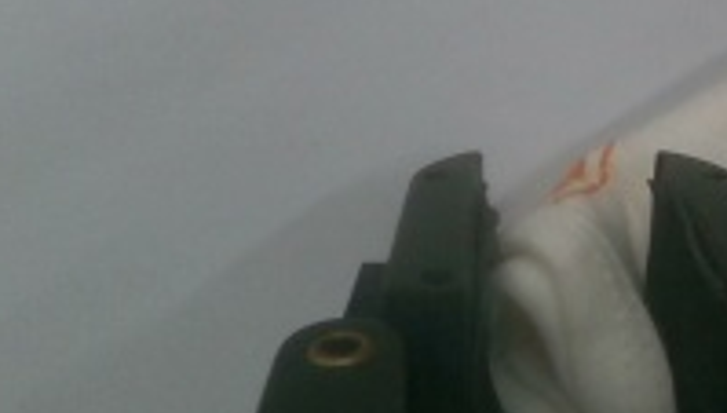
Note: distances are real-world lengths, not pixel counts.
Q1. Distance from the spot at column 359, row 210 to the spot at column 622, row 34? A rough figure will do.
A1. Roughly 6cm

Q2. Distance from the spot at column 429, row 89 to the spot at column 546, row 56? A rough figure will do.
A2. Roughly 2cm

Q3. Distance from the spot at column 319, row 180 to the spot at column 527, row 27? A rough figure will do.
A3. Roughly 5cm

Q4. depth of the spot at column 546, row 56
A rough figure will do.
A4. Roughly 13cm

Q5. Camera-to-spot at column 319, row 180 range? A rough figure will do.
A5. Roughly 12cm

Q6. Report the depth value at the spot at column 527, row 27. A rough figure will do.
A6. Roughly 13cm

